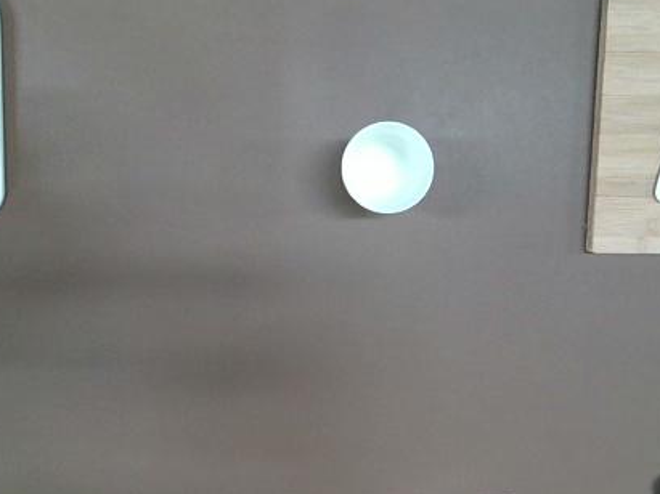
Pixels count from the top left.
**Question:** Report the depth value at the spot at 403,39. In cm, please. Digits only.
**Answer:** 59.1

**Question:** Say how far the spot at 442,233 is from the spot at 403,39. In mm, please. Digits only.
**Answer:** 186

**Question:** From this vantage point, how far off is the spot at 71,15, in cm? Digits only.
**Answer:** 59.4

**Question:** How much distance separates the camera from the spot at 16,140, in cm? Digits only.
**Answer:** 60.6

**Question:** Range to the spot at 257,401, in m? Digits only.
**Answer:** 0.627

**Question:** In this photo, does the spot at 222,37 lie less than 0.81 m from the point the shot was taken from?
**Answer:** yes

